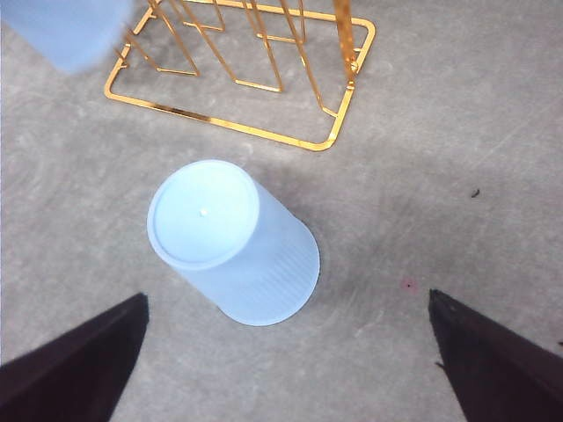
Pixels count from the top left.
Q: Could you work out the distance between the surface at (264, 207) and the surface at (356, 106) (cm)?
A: 16 centimeters
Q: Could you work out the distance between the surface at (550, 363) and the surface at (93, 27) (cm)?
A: 32 centimeters
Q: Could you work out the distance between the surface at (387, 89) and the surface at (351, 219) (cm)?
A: 11 centimeters
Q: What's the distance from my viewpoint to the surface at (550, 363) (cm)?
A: 8 centimeters
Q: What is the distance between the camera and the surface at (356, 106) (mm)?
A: 317 millimeters
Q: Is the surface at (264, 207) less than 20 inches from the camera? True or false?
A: True
